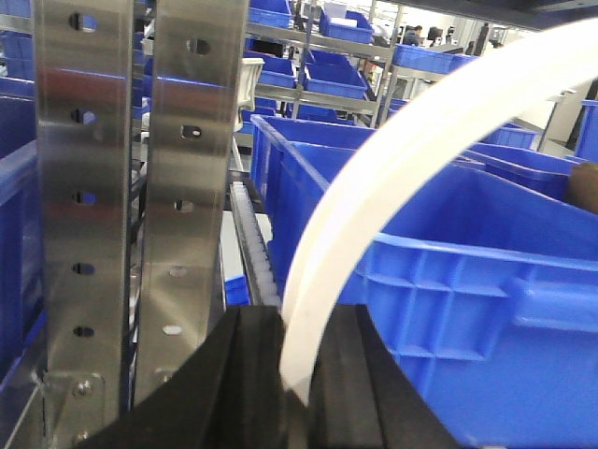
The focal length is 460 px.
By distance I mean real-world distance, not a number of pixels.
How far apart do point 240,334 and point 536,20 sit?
4.079 ft

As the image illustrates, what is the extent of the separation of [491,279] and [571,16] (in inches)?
38.84

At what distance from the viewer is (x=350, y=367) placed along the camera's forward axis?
0.281 feet

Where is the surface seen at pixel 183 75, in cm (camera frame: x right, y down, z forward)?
(-5.8, -7.2, 25.7)

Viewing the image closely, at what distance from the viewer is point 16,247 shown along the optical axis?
1.041 ft

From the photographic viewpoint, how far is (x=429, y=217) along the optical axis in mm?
726

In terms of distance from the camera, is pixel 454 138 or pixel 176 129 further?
pixel 176 129

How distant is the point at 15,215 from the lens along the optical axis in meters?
0.306

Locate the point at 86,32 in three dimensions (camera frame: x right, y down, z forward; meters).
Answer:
(-0.103, -0.088, 0.237)

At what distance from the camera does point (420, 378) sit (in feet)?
1.050

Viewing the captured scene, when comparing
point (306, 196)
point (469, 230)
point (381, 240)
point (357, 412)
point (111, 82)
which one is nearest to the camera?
point (357, 412)

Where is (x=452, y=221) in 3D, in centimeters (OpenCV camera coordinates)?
(25.7, 2.5, 72.6)

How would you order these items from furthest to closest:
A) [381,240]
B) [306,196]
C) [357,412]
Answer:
1. [306,196]
2. [381,240]
3. [357,412]

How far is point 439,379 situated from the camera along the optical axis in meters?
0.324

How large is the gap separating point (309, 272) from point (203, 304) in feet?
0.771

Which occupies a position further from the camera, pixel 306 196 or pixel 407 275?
pixel 306 196

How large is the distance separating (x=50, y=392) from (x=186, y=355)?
0.305ft

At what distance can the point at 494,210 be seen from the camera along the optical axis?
653mm

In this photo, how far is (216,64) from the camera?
257mm

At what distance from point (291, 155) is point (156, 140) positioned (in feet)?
1.046

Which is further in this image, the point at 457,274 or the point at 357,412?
the point at 457,274

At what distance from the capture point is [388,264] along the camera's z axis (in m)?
0.295

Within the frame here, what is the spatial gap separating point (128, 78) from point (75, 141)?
0.047 metres
